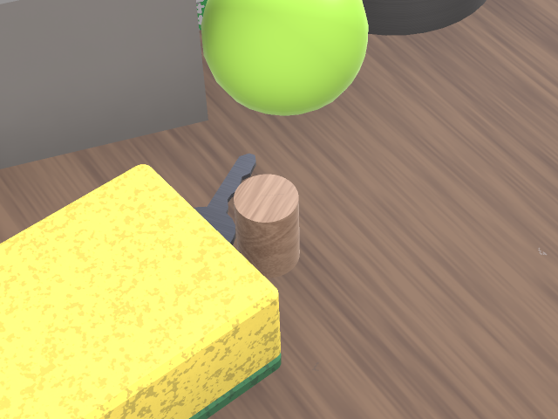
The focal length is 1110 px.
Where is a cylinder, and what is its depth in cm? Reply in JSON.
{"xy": [268, 223], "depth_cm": 36.7}
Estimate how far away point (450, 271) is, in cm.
38.9
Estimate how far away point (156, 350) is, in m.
0.321
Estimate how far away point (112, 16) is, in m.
0.391
